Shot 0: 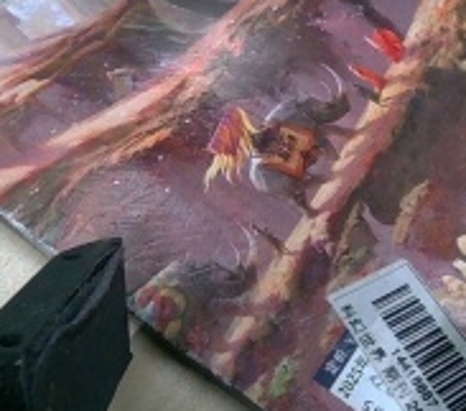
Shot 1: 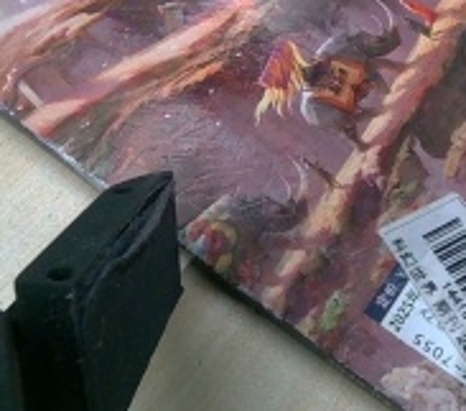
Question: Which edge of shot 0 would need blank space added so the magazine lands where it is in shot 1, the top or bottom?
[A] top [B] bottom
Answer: [B] bottom

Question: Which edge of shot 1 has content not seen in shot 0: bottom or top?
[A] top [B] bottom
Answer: [B] bottom

